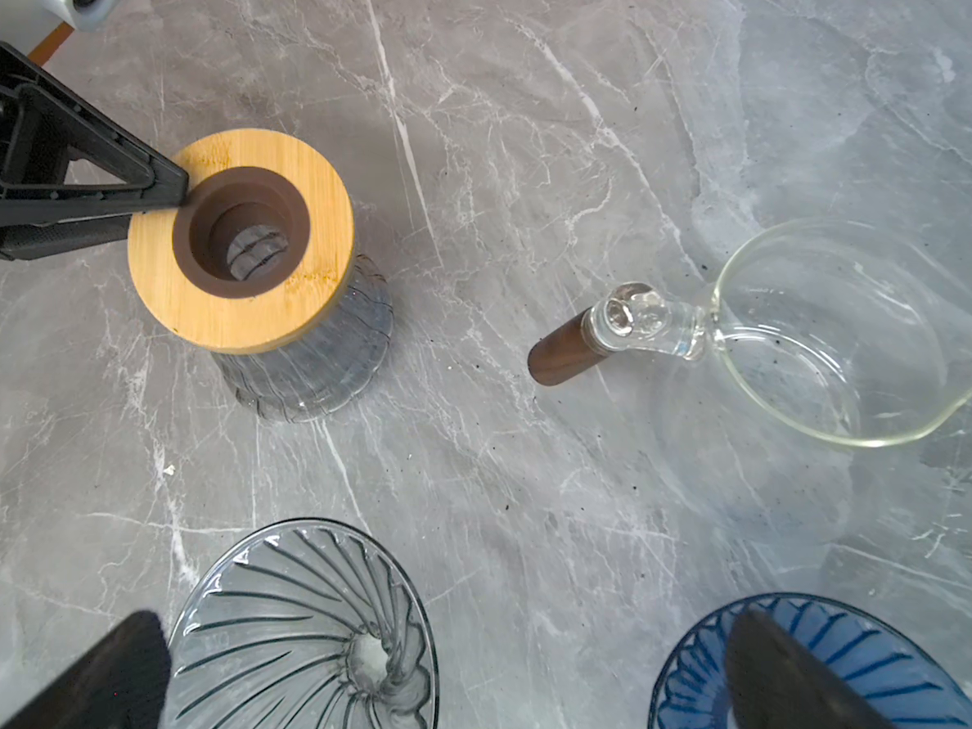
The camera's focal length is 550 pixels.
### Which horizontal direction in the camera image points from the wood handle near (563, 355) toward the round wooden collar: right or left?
left

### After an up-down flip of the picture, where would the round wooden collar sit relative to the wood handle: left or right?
left

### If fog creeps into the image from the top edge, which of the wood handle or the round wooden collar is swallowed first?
the round wooden collar

